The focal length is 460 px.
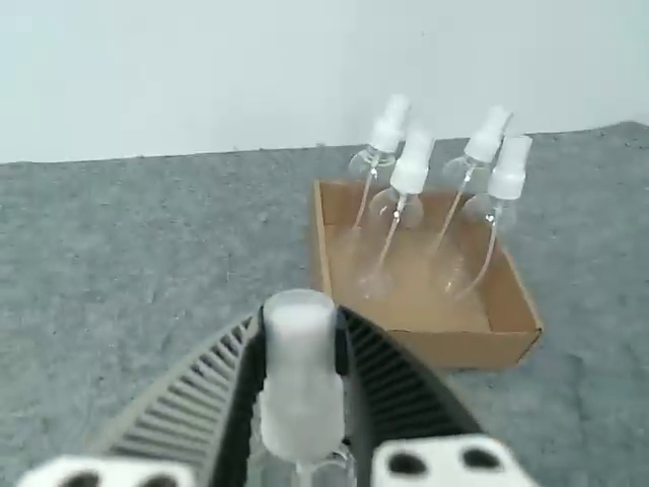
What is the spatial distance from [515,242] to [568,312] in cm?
9.3

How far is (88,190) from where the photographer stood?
485mm

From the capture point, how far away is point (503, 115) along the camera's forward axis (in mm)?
400

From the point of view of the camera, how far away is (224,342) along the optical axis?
11.0 cm

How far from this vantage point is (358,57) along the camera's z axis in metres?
0.547

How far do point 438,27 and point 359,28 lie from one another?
0.321ft

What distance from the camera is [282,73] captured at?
53.8 centimetres

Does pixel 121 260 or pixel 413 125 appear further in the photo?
pixel 413 125

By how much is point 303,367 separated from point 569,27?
633 mm

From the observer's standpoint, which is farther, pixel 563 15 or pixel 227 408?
pixel 563 15

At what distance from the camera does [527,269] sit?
1.503 feet

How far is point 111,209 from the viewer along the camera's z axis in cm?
46.7

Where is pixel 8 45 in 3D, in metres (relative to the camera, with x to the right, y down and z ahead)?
(-0.302, -0.192, 0.437)

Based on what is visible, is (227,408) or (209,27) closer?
(227,408)

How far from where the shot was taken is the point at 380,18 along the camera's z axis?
1.706ft

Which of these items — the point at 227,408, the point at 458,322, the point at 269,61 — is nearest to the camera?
the point at 227,408

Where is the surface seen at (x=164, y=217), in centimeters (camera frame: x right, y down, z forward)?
(-16.1, -2.8, 46.8)

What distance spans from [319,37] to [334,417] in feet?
1.550

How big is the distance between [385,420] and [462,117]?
625mm

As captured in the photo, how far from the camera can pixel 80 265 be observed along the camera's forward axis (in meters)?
0.407

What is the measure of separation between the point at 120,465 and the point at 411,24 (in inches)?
22.10

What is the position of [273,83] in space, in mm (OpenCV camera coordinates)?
(-59, -192, 545)

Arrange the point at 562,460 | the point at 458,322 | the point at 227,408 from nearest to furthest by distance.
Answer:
the point at 227,408, the point at 562,460, the point at 458,322
